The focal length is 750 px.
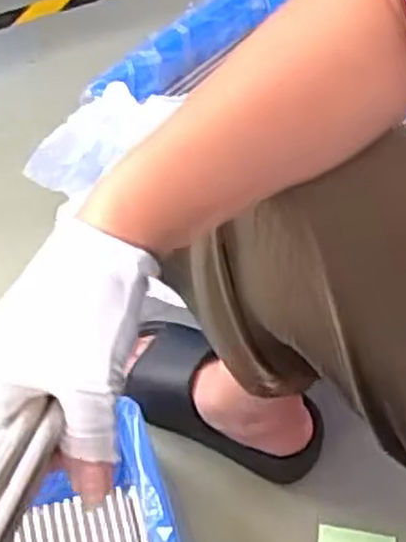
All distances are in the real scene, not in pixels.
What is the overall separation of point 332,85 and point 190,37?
575mm

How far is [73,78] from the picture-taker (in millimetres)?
1127

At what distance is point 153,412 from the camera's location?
823mm

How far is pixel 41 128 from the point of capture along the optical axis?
1.026 metres

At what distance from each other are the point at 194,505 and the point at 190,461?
5.8 cm

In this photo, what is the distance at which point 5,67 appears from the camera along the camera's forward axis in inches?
43.36

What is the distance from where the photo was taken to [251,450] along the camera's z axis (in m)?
0.772

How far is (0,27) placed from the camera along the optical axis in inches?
46.20

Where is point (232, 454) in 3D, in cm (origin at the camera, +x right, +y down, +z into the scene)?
(3.0, 18.7, 79.5)

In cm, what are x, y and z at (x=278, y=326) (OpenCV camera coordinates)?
(4.8, 3.5, 49.2)

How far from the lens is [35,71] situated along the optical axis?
1.112m

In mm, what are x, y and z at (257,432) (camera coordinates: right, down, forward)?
(51, 153, 735)

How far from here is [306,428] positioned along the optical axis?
751 mm

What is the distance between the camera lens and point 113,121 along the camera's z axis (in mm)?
812
